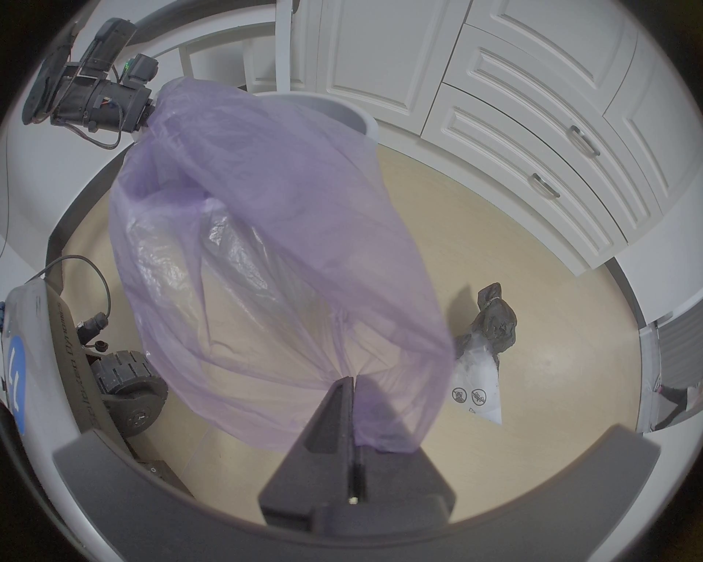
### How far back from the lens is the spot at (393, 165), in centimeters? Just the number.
52.4

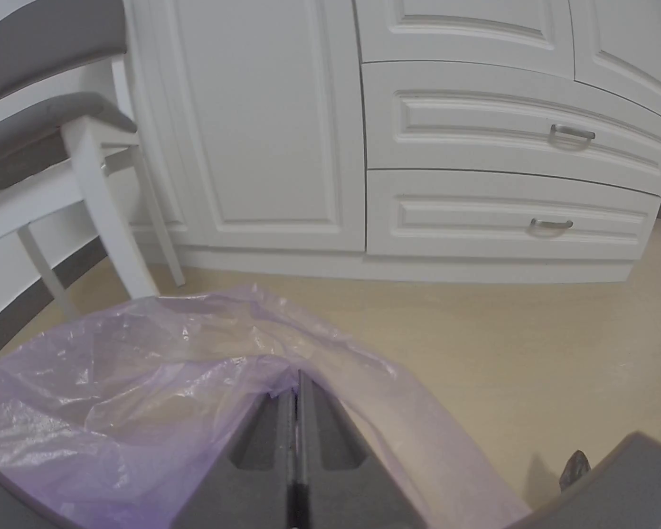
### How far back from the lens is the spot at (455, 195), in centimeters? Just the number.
43.4

